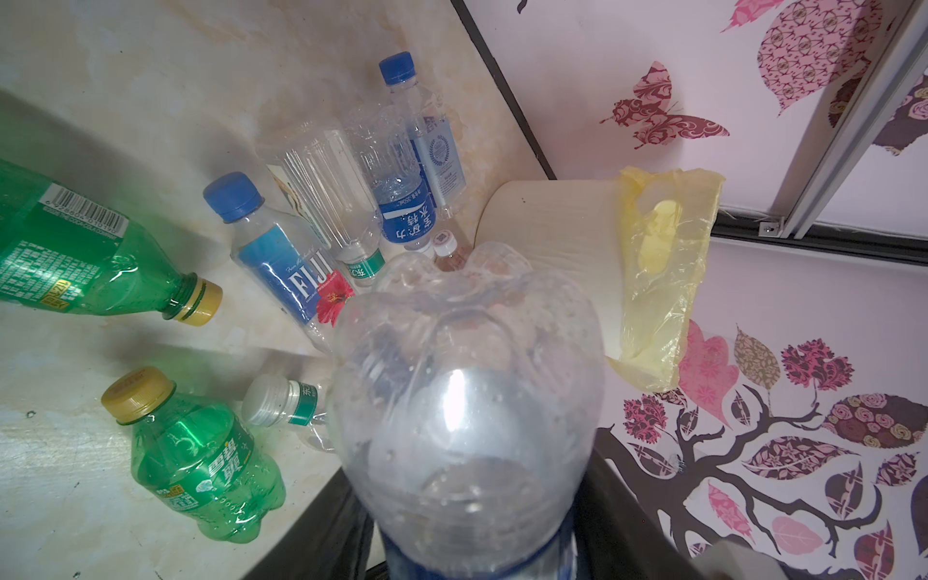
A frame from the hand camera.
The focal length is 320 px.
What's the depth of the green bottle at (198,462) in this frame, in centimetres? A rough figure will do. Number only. 23
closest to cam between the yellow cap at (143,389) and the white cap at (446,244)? yellow cap
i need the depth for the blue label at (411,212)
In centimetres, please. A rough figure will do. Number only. 33
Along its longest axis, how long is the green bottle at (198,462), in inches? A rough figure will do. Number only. 6
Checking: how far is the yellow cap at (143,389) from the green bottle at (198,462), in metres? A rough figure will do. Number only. 0.06
